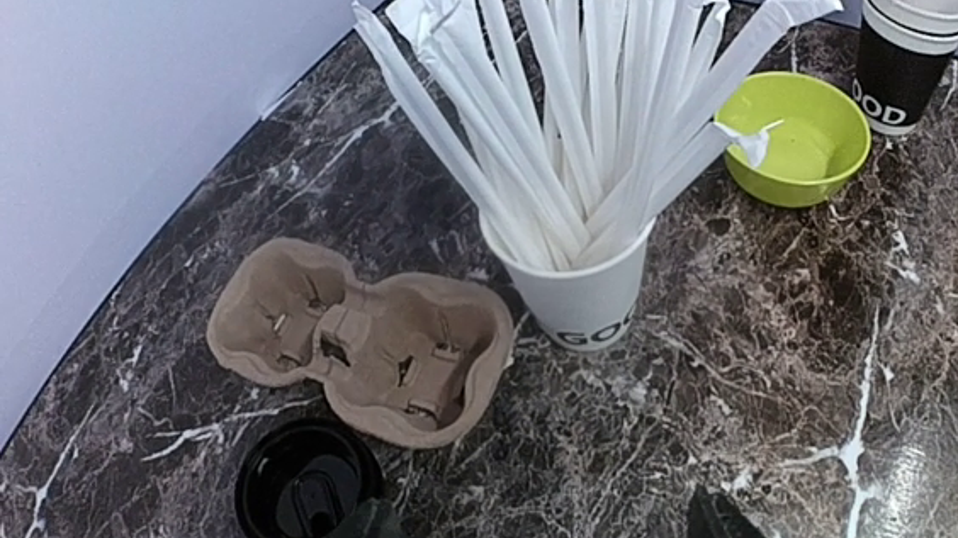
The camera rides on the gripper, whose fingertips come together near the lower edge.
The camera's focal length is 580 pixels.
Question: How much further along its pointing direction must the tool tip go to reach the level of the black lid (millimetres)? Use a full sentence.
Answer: Along the tool axis, the black lid sits beyond the tool tip by 157 mm.

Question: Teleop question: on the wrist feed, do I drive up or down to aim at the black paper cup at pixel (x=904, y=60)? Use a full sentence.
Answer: In the wrist camera frame, the gripper points at the black paper cup at pixel (x=904, y=60) by going up.

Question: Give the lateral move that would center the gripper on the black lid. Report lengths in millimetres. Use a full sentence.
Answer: For the fingers to line up with the black lid, the hand should shift 140 mm to the left.

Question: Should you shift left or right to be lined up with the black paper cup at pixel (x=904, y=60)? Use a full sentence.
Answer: In the photo, the black paper cup at pixel (x=904, y=60) is found to the right of the gripper.

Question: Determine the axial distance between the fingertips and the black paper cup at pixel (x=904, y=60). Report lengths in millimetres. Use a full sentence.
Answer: The forward offset of the black paper cup at pixel (x=904, y=60) from the gripper's fingertips along the gripper's axis is 305 mm.

